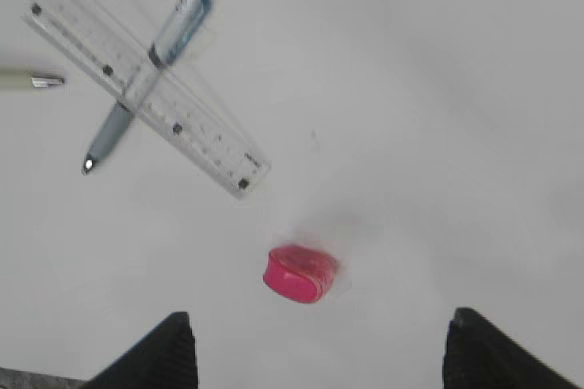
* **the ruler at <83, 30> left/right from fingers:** 5 inches left.
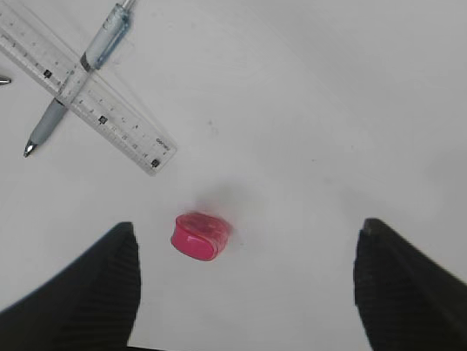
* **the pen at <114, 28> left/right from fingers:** 3 inches left.
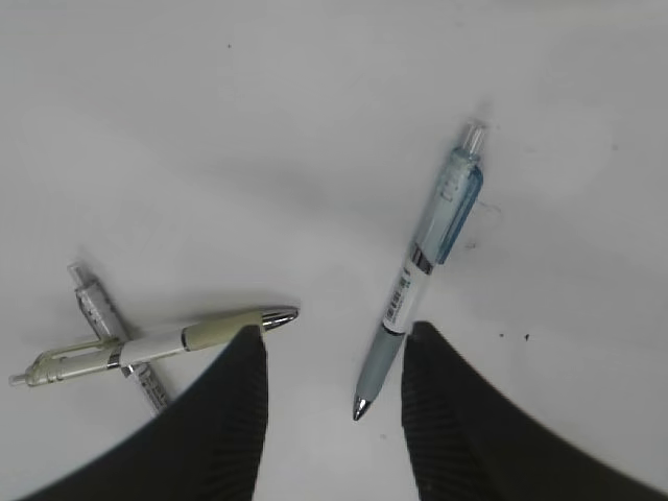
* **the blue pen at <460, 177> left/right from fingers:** 2 inches right.
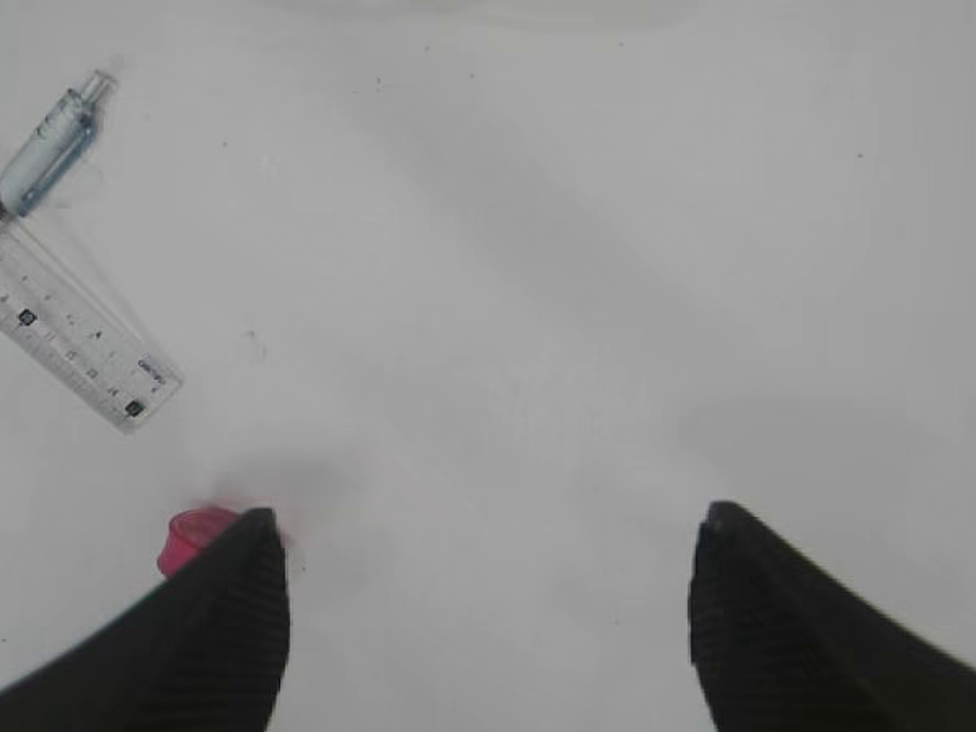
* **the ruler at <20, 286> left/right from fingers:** 7 inches left.
